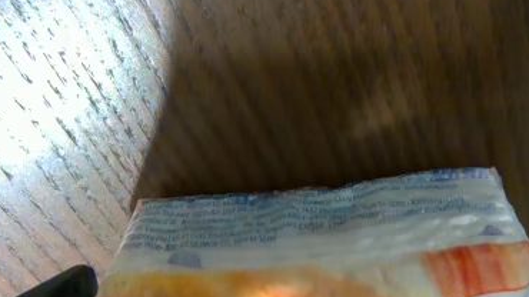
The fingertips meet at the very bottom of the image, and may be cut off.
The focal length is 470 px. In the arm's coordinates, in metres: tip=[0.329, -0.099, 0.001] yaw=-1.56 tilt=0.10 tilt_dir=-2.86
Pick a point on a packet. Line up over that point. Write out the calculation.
Packet: pixel (356, 283)
Going straight down, the gripper lands at: (304, 292)
Error right in the image ≈ 0.008 m
Error up in the image ≈ 0.019 m
Image right, in the arm's axes = (cos(yaw), sin(yaw)) = (cos(-1.56), sin(-1.56)) = (0.011, -1.000)
Image up, in the arm's axes = (-sin(yaw), cos(yaw)) = (1.000, 0.011)
Move = error right · image right + error up · image up = 0.008 · (0.011, -1.000) + 0.019 · (1.000, 0.011) = (0.019, -0.008) m
New position = tip + move = (0.329, -0.099) + (0.019, -0.008) = (0.348, -0.107) m
Length of the move = √(0.019² + (-0.008)²) = 0.021 m
Lined up before the move (within 0.02 m)? 0.021 ≥ 0.02, so no
